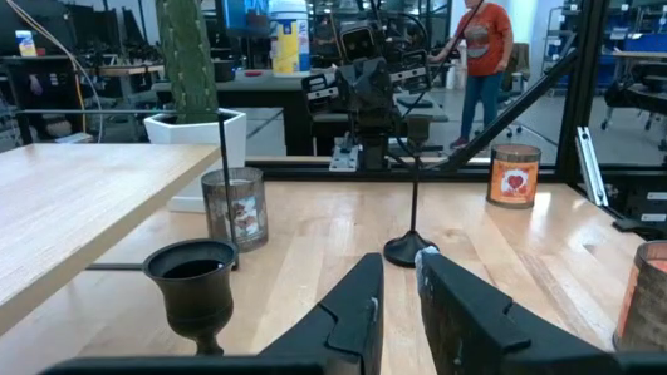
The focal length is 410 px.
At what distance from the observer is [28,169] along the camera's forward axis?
1.128 ft

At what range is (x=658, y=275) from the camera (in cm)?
28.0

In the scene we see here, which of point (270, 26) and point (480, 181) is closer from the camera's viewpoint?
point (480, 181)

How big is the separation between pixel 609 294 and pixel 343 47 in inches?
17.84

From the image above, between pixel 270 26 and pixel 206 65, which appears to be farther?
pixel 270 26

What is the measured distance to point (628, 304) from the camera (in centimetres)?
31.3

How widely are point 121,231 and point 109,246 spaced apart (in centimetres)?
1.4

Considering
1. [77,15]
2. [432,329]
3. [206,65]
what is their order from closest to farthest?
[432,329], [206,65], [77,15]

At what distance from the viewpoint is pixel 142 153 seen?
39.0 cm

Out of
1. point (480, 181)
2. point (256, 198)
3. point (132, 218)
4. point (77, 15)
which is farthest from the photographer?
point (77, 15)

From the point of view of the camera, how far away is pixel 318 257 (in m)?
0.494

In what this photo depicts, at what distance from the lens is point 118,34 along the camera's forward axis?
377.5 centimetres

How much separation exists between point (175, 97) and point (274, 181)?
23.7 cm

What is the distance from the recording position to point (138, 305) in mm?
413

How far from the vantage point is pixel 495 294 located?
0.248 feet

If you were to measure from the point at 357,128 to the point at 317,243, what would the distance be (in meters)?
0.286

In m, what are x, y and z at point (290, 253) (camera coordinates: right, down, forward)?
(-0.052, 0.082, 0.507)

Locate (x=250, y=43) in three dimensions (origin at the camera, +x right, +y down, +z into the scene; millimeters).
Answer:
(-252, -442, 1269)

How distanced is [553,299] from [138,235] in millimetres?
519

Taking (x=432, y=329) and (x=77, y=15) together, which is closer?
(x=432, y=329)

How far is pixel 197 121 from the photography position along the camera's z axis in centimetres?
62.2

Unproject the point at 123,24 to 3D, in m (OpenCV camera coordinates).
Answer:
(-1.886, -1.473, 3.795)

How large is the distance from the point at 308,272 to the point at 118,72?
3.979m
